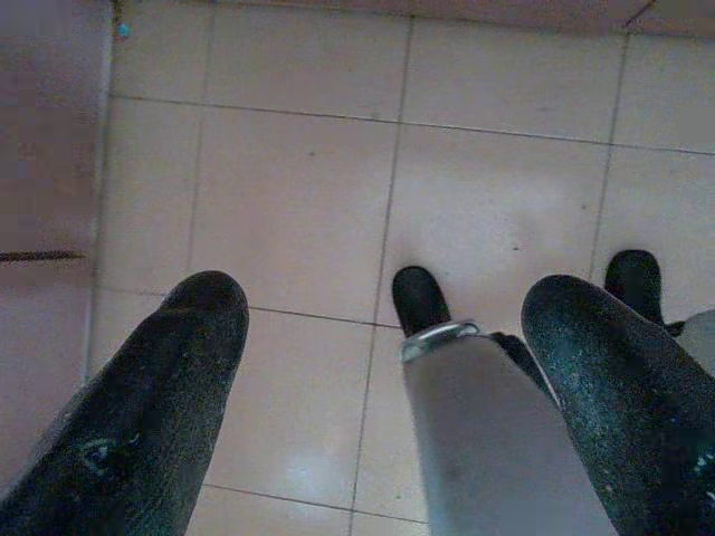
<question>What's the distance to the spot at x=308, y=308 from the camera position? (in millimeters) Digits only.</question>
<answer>685</answer>
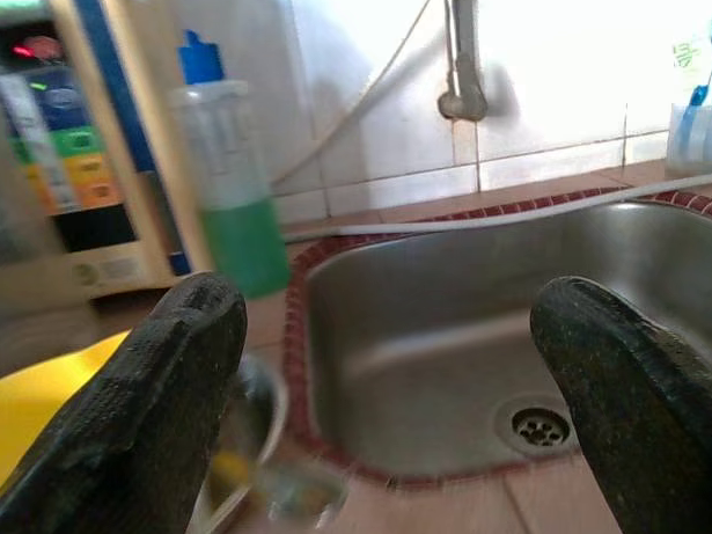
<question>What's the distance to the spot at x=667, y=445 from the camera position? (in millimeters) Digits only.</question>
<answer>64</answer>
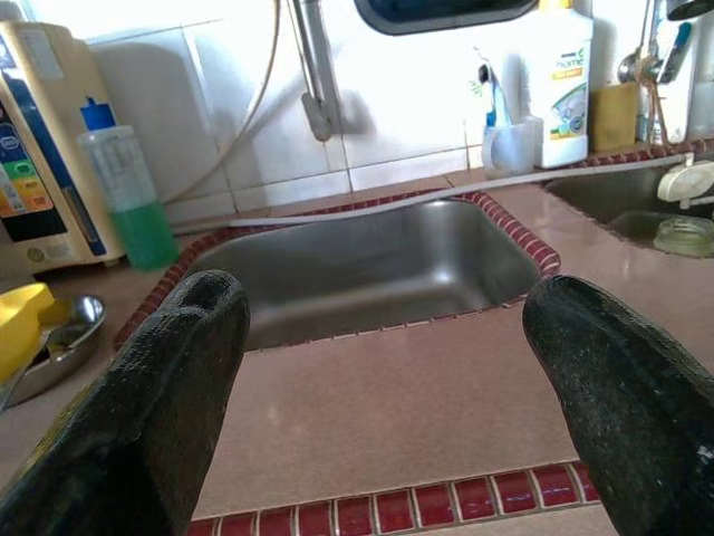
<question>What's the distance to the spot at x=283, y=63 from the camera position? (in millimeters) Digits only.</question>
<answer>640</answer>
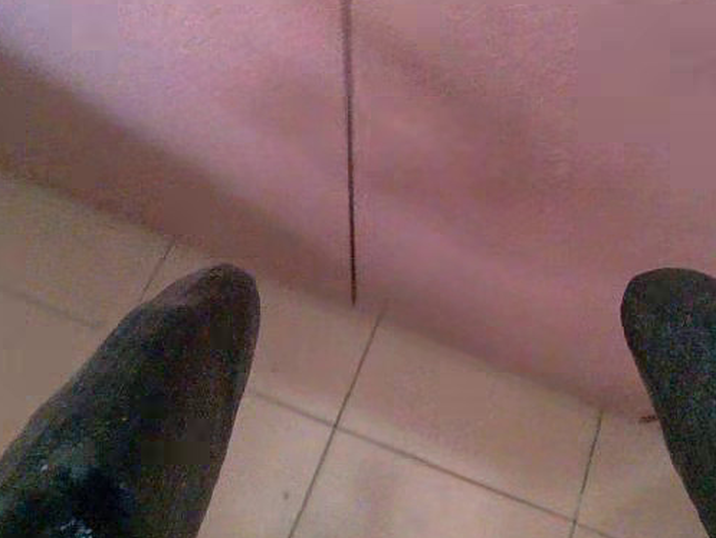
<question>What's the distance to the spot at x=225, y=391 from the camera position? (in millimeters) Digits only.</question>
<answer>86</answer>
